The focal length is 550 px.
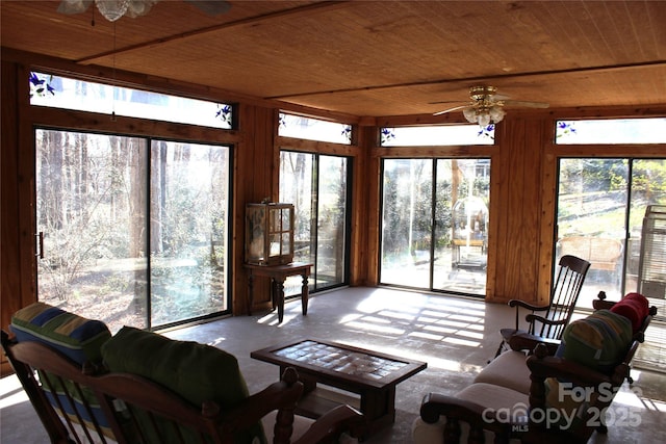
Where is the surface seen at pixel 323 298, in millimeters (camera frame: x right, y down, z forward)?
(-130, 1016, 7246)

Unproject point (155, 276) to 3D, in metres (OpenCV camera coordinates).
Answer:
(-1.75, 0.53, 5.41)

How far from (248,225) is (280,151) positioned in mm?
1116

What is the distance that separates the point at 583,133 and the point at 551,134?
14.7 inches

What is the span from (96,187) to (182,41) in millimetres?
1779

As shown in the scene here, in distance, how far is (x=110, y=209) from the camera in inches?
196

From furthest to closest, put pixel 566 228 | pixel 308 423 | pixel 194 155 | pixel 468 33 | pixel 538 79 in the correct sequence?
pixel 566 228 → pixel 194 155 → pixel 538 79 → pixel 468 33 → pixel 308 423

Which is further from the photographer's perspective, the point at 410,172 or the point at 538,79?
the point at 410,172

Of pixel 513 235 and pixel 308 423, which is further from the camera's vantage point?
pixel 513 235

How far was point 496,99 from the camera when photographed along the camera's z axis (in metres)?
5.03

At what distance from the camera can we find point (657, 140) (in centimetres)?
634

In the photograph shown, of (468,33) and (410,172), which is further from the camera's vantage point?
(410,172)

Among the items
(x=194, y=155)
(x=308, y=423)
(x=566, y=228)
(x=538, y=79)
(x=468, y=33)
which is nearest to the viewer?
(x=308, y=423)

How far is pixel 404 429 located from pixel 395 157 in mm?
5066

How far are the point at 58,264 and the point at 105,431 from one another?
9.95 ft

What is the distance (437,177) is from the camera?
303 inches

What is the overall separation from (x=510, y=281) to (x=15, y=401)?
5.66m

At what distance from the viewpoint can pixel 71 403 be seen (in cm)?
203

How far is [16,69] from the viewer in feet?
13.9

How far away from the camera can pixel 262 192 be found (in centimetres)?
648

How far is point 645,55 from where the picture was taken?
3957mm

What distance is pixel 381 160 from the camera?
8.13 meters

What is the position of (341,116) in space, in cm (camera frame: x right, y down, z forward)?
(12, -146, 765)
